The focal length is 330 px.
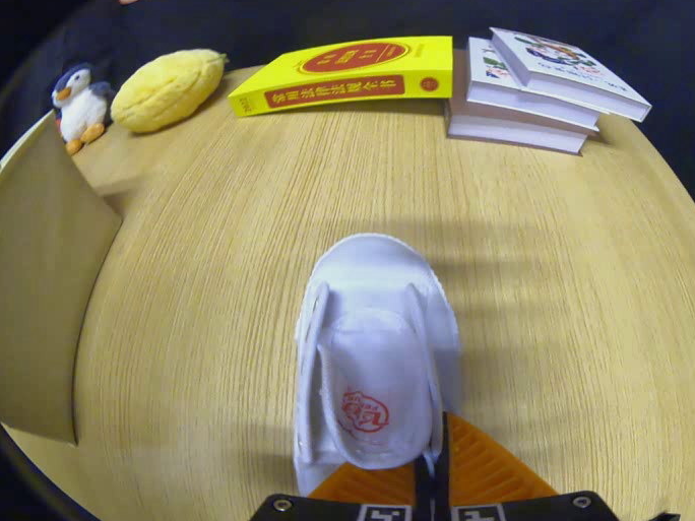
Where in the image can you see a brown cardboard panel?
[29,311]

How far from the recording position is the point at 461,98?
0.949 ft

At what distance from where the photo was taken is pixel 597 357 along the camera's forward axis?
16.1cm

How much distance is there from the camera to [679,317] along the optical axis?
16.2 centimetres

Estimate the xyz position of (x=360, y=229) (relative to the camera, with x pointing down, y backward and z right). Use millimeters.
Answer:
(-26, -243, 9)

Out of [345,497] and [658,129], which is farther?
[658,129]

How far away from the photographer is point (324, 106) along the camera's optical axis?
359 mm

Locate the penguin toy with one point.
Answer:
(80, 106)

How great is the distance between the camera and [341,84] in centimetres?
30.7

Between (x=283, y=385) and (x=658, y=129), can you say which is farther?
(x=658, y=129)

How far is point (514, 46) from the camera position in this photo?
0.277 metres

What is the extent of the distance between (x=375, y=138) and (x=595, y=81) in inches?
9.69

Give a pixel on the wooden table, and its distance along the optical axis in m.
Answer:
(583, 311), 0.182 m

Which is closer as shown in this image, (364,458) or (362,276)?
(364,458)

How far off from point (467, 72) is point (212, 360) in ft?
1.326

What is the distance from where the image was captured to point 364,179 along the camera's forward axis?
0.898 feet

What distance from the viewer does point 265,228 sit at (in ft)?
0.833

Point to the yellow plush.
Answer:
(169, 89)

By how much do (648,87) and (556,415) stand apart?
2.380 feet

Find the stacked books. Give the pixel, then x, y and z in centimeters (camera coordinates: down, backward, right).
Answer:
(543, 87), at (-20.1, -24.1, 17.3)

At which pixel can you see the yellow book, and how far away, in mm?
(344, 75), 297 mm

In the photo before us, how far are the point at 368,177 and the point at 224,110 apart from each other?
27.8 centimetres

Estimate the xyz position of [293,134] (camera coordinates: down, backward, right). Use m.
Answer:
(-0.151, -0.328, -0.064)
